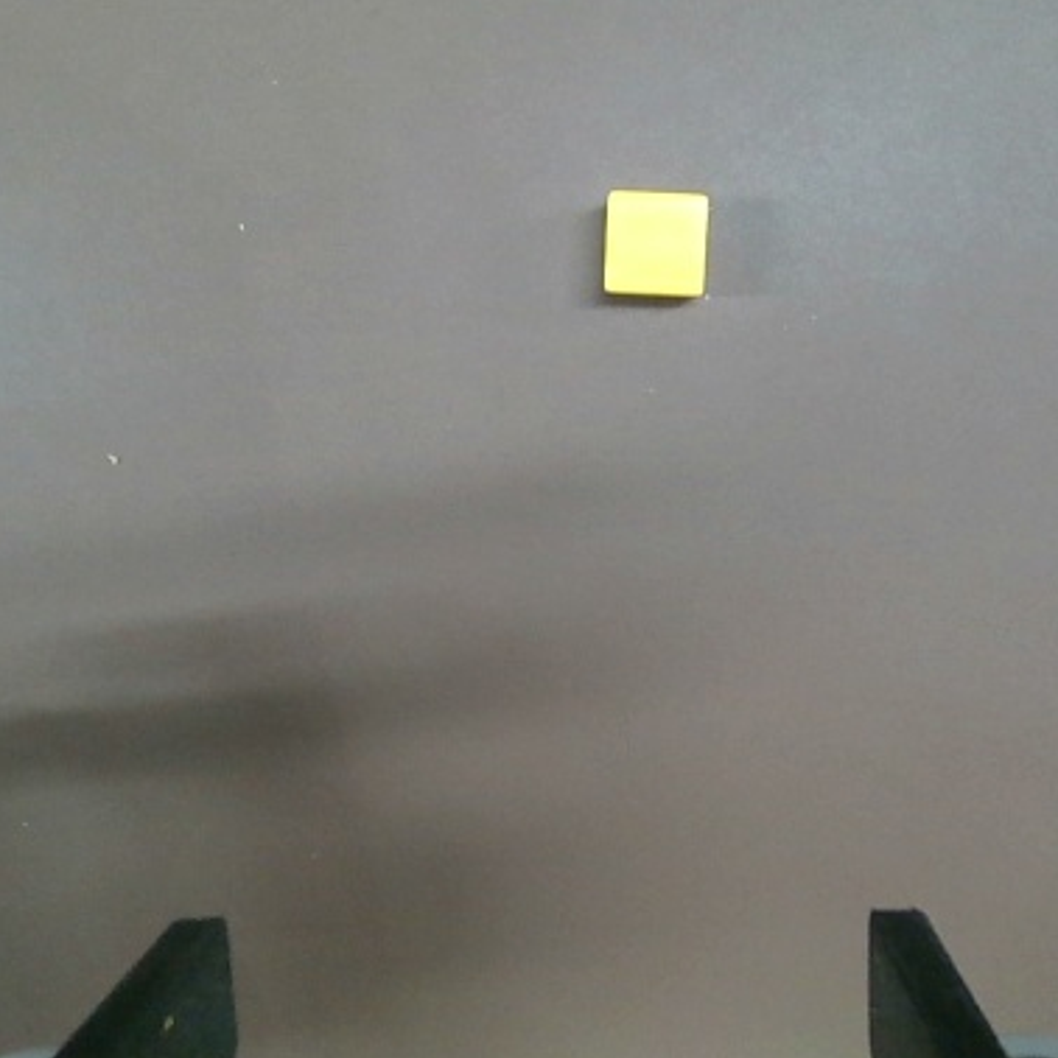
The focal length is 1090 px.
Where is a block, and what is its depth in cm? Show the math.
Location: (656, 230)
Endpoints: (653, 294), (659, 190)
Size in pixels = √((659 − 653)² + (294 − 190)²) = 104 px
Actual size ≈ 5.1 cm
Distance from the camera = focal length × actual size ÷ size in pixels = 1090 × 5.1 ÷ 104 = 53.5 cm
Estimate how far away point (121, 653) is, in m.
0.642
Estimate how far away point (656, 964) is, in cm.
67.7
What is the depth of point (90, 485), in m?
0.622
